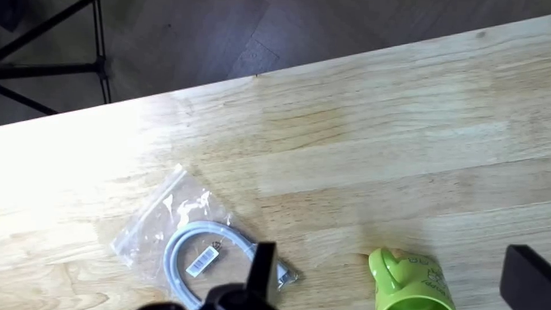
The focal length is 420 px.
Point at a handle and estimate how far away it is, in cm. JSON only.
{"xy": [384, 272], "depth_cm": 43.4}
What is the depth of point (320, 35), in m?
1.272
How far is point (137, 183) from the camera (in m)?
0.518
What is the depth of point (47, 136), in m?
0.513
